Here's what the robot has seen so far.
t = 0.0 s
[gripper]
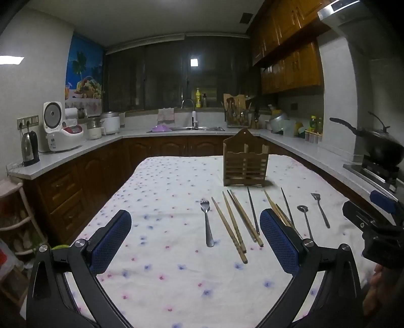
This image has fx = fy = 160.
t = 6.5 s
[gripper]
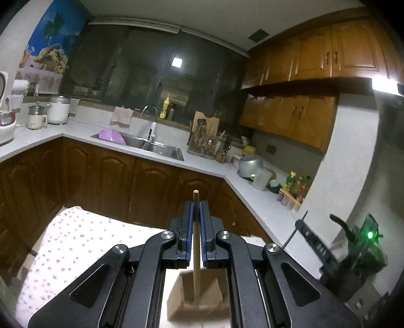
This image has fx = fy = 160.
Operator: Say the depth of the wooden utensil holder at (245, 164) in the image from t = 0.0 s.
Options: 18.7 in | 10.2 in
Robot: 18.7 in
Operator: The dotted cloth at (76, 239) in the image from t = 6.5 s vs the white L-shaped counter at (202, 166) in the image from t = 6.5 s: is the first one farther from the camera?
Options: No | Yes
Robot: No
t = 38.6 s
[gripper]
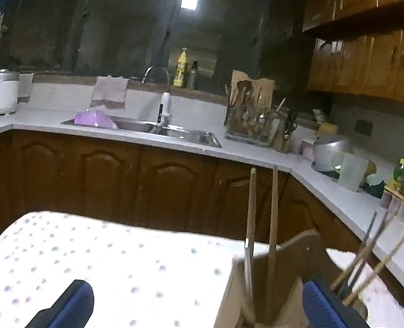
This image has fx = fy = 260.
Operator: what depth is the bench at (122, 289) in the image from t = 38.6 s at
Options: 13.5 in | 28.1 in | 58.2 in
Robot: 13.5 in
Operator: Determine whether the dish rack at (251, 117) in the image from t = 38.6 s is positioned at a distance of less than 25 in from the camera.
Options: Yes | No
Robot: No
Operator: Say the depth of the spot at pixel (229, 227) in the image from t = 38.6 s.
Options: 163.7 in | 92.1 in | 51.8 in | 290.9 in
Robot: 51.8 in
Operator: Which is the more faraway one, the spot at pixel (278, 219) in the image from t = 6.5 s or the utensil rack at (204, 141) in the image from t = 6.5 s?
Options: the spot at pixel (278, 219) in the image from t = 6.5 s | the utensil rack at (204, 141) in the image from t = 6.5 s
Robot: the utensil rack at (204, 141) in the image from t = 6.5 s
